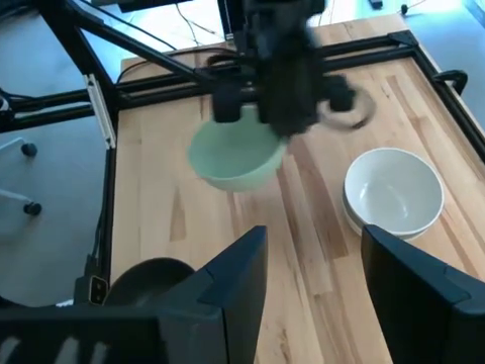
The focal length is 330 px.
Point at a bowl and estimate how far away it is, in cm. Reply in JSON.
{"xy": [393, 193], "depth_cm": 60.2}
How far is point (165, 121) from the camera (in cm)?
75.2
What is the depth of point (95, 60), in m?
0.67
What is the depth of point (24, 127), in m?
0.77
